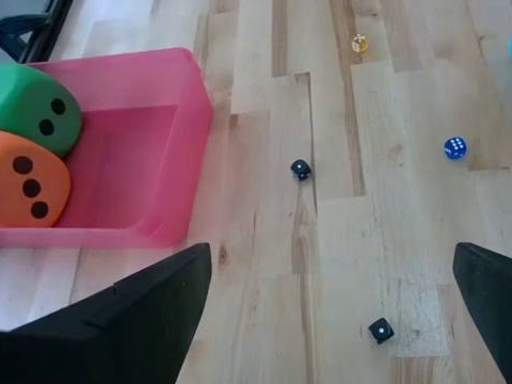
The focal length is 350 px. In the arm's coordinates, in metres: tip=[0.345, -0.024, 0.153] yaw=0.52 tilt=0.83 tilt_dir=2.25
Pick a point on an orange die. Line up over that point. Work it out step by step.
Orange die: pixel (15, 177)
Spot straight below the gripper: (357, 321)
Offset right in the picture ≈ -0.284 m
Offset up in the picture ≈ 0.116 m
Picture right, in the arm's axes = (cos(yaw), sin(yaw)) = (cos(0.52), sin(0.52)) = (0.868, 0.497)
Picture up, in the arm's axes = (-sin(yaw), cos(yaw)) = (-0.497, 0.868)
Move = offset right × picture right + offset up × picture up = -0.284 × (0.868, 0.497) + 0.116 × (-0.497, 0.868) = (-0.304, -0.040) m
New position = tip + move = (0.345, -0.024) + (-0.304, -0.040) = (0.041, -0.064) m
Length of the move = √((-0.304)² + (-0.040)²) = 0.307 m
Lined up already (within 0.02 m)? 0.307 ≥ 0.02, so no
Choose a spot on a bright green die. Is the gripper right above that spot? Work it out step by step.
Bright green die: pixel (15, 101)
Spot straight below the gripper: (357, 321)
Offset right in the picture ≈ -0.300 m
Offset up in the picture ≈ 0.191 m
Picture right, in the arm's axes = (cos(yaw), sin(yaw)) = (cos(0.52), sin(0.52)) = (0.868, 0.497)
Picture up, in the arm's axes = (-sin(yaw), cos(yaw)) = (-0.497, 0.868)
Move = offset right × picture right + offset up × picture up = -0.300 × (0.868, 0.497) + 0.191 × (-0.497, 0.868) = (-0.355, 0.017) m
New position = tip + move = (0.345, -0.024) + (-0.355, 0.017) = (-0.010, -0.007) m
Length of the move = √((-0.355)² + 0.017²) = 0.355 m
Lined up (within 0.02 m)? 0.355 ≥ 0.02, so no
